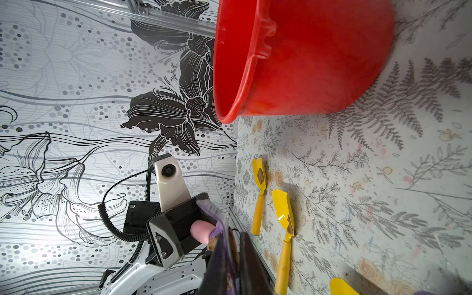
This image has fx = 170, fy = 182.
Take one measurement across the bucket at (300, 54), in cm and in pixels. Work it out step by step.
Real size ≈ 24.5 cm
Edge pixels: (213, 61), (384, 61)
Size in pixels = 384 - 213 = 171 px
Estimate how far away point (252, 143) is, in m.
0.576
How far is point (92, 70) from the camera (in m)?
0.611
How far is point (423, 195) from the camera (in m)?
0.165
